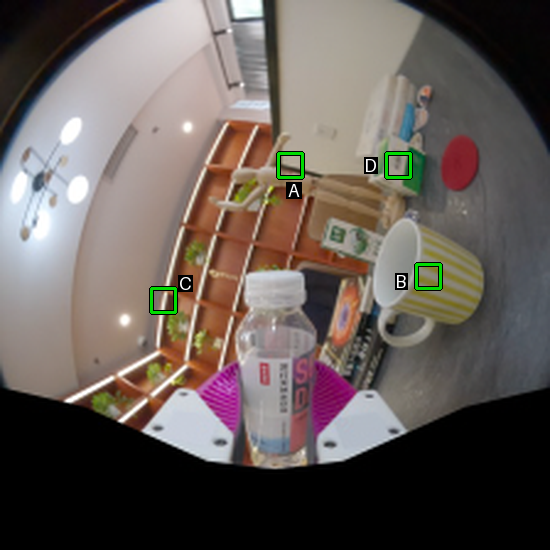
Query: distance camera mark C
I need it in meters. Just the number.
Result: 2.39
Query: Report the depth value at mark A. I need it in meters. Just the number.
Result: 1.26
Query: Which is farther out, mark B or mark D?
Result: mark D
